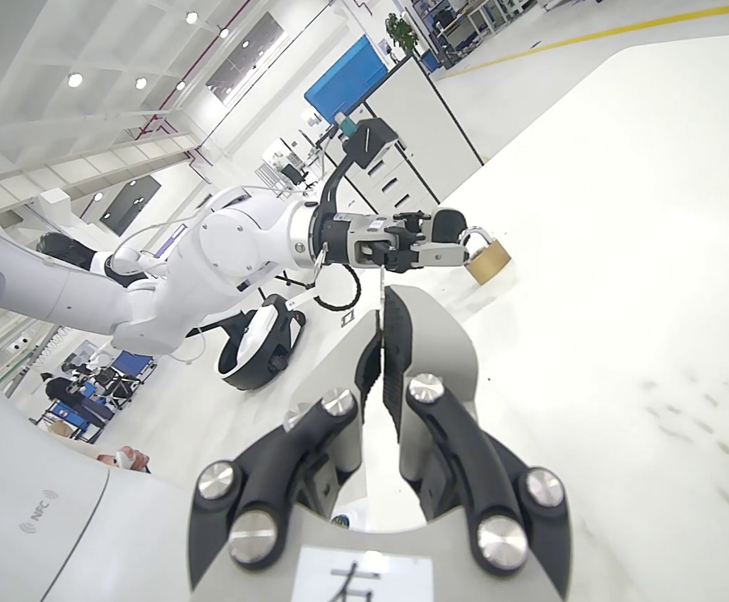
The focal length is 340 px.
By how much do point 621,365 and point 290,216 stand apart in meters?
0.31

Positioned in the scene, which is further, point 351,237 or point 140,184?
point 140,184

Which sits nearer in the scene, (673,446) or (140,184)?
(673,446)

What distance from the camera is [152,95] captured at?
5.12 metres

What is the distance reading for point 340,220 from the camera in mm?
360

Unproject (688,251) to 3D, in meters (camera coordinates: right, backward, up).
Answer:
(0.220, -0.219, 0.034)

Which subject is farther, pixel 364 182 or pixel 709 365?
pixel 364 182

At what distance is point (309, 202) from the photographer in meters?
0.38

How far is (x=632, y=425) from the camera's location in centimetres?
17.9

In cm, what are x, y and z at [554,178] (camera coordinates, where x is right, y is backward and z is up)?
(22.4, -39.2, 14.3)

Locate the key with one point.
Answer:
(381, 282)

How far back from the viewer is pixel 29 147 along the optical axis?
151.36 inches

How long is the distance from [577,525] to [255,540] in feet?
0.62

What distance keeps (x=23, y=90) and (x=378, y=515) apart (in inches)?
204.08

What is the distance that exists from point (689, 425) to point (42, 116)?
572.4 cm

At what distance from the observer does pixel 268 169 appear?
4.09m

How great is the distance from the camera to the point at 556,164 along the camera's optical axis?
41.0 cm

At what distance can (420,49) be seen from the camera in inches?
185.45
